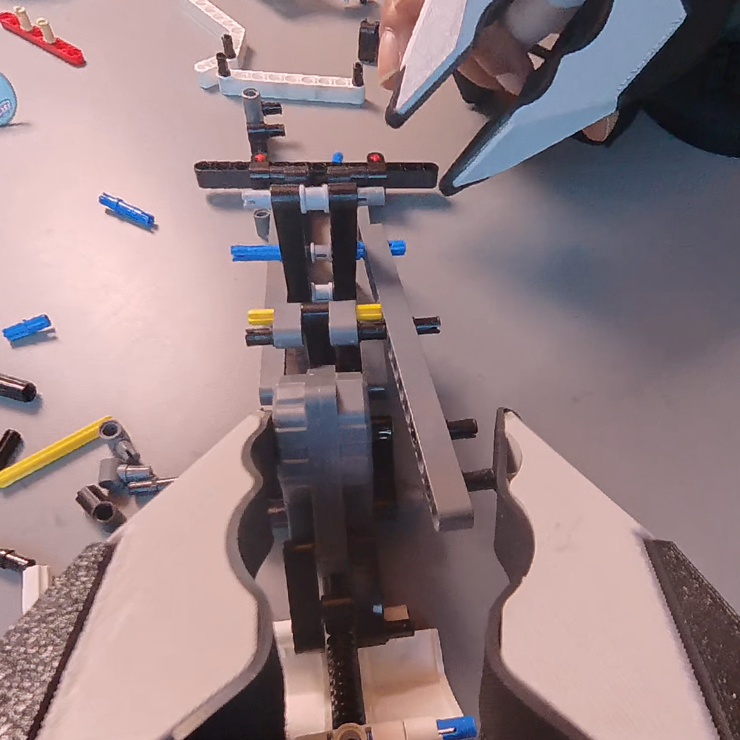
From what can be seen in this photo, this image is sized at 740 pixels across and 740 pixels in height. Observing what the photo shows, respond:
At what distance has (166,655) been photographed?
0.069 m

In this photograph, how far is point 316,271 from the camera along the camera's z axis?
7.76 inches

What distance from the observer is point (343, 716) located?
114mm

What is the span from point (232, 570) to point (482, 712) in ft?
0.143

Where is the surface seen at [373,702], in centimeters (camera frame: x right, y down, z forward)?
(0.1, 8.5, 12.7)

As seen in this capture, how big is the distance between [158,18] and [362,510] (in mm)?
321

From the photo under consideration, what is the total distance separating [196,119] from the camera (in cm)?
29.7

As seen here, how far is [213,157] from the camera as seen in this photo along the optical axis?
0.924 feet

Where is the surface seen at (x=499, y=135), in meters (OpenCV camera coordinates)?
(0.040, -0.068, 0.186)

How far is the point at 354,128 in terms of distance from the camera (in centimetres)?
29.8

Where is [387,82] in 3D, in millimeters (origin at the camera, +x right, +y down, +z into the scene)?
(7, -99, 226)

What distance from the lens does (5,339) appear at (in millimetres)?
215

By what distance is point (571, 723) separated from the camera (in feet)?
0.188

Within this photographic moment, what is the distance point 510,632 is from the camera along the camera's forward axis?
0.069m
